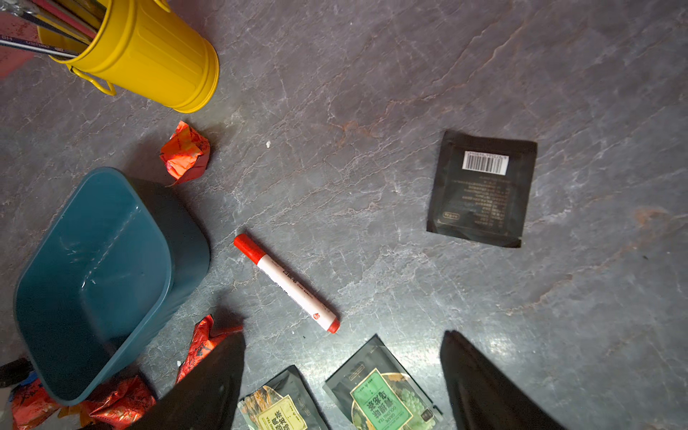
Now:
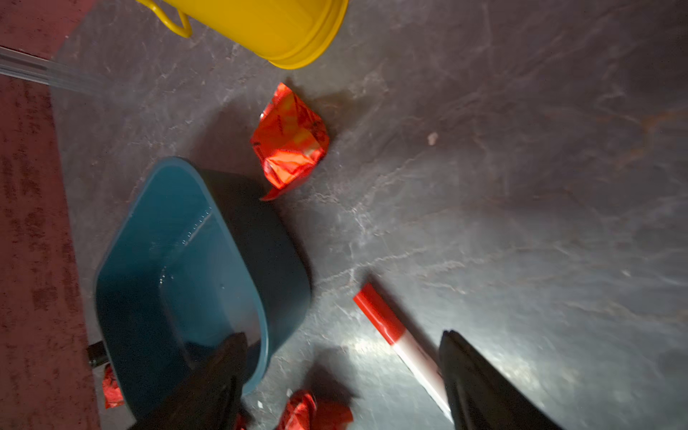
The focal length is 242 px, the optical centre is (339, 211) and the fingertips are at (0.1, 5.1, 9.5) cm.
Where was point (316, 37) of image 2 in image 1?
[200, 94]
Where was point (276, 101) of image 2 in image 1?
[178, 132]
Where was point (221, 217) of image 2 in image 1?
[142, 205]
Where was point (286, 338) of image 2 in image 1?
[190, 288]
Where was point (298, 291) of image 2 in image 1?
[198, 249]
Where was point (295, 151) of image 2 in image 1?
[185, 154]
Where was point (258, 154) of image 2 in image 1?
[163, 160]
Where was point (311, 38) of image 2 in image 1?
[197, 94]
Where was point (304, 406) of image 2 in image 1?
[205, 322]
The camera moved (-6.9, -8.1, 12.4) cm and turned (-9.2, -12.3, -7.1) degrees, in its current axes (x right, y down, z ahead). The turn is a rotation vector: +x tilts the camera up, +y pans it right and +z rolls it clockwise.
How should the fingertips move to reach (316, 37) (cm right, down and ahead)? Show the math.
In image 1: (200, 94)
Lens distortion: small
Corrected for the turn = (200, 94) rotated by (9.2, 12.3, 7.1) degrees = (270, 41)
Shift in x = 270 - 316 = -46 px
Pixels from centre = 270 - 339 = -69 px
Depth = (focal length * move right - pixels from centre * move ahead) / shift = (242 * (-6.9) - (-69) * 12.4) / (-46) = (-1669.8 - (-855.6)) / (-46) = -814.2 / (-46) = 17.7 cm
Right of the camera ≈ -1.7 cm
Down from the camera ≈ -11.9 cm
Offset = (right, down, depth) - fingertips = (-1.7, -11.9, 17.7) - (0.1, 5.1, 9.5) = (-1.8, -17.0, 8.2) cm
Between the fingers? no
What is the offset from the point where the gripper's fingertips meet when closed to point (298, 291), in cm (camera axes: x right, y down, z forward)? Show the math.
In image 1: (198, 249)
Lens distortion: small
Corrected for the turn = (198, 249) rotated by (9.2, 12.3, 7.1) degrees = (260, 195)
Shift in y = 195 - 291 = -96 px
Pixels from centre = 195 - 211 = -16 px
Depth = (focal length * move down - pixels from centre * move ahead) / shift = (242 * (-8.1) - (-16) * 12.4) / (-96) = (-1960.2 - (-198.4)) / (-96) = -1761.8 / (-96) = 18.4 cm
Right of the camera ≈ -3.1 cm
Down from the camera ≈ 5.7 cm
Offset = (right, down, depth) - fingertips = (-3.1, 5.7, 18.4) - (0.1, 5.1, 9.5) = (-3.2, 0.6, 8.9) cm
Between the fingers? no
